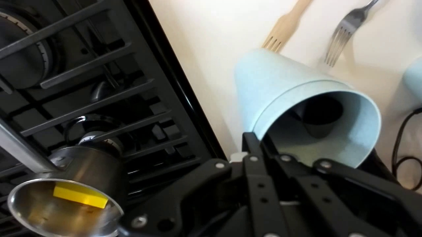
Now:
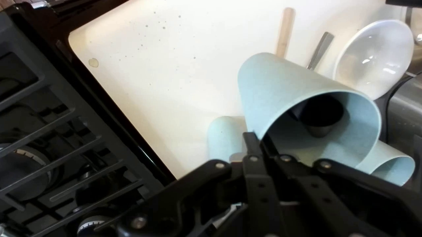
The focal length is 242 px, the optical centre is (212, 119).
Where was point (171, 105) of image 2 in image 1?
out of view
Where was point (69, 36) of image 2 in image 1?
out of view
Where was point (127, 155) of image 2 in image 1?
[136, 38]
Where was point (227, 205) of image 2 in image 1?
on the gripper
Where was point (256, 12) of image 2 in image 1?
out of view
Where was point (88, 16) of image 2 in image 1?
out of view
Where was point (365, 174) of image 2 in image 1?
on the gripper
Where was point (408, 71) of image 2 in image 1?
out of view
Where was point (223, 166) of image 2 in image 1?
on the gripper
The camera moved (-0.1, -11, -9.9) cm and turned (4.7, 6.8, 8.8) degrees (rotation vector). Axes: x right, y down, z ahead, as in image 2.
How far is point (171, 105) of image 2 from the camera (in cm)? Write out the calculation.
In image 1: out of view, so can't triangulate
Depth ≈ 38.0 cm
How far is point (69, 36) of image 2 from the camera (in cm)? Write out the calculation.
In image 1: out of view, so can't triangulate
Depth ≈ 30.3 cm
